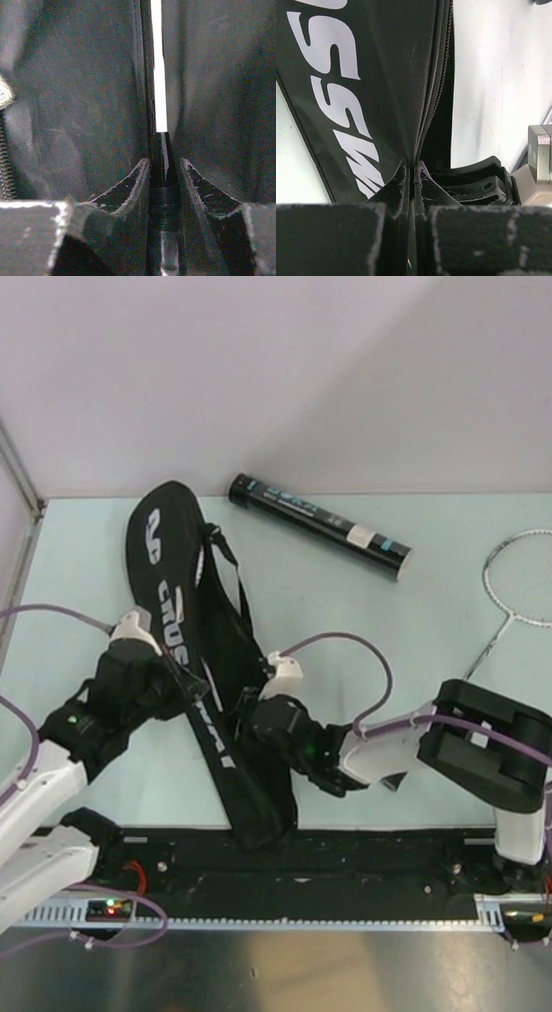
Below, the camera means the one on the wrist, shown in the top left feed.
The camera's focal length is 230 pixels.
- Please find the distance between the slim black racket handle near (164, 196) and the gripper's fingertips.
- About 30 mm.
